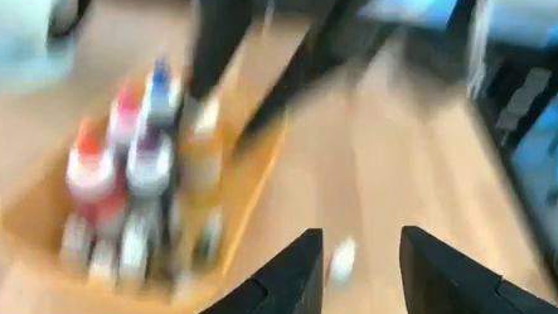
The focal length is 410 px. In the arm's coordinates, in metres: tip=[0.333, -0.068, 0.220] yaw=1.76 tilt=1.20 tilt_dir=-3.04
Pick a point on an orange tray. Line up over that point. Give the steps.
Orange tray: at (32, 211)
Spot straight below the gripper: below the image
Offset right in the image ~ -0.178 m
Offset up in the image ~ 0.113 m
Image right, in the arm's axes = (cos(yaw), sin(yaw)) = (cos(1.76), sin(1.76)) = (-0.188, 0.982)
Image up, in the arm's axes = (-sin(yaw), cos(yaw)) = (-0.982, -0.188)
Move = offset right * image right + offset up * image up = -0.178 * (-0.188, 0.982) + 0.113 * (-0.982, -0.188) = (-0.078, -0.196) m
Target = tip + move = (0.333, -0.068) + (-0.078, -0.196) = (0.255, -0.264) m
Length of the move = sqrt((-0.078)**2 + (-0.196)**2) = 0.211 m
Lined up before moving (within 0.02 m)? 0.211 >= 0.02, so no
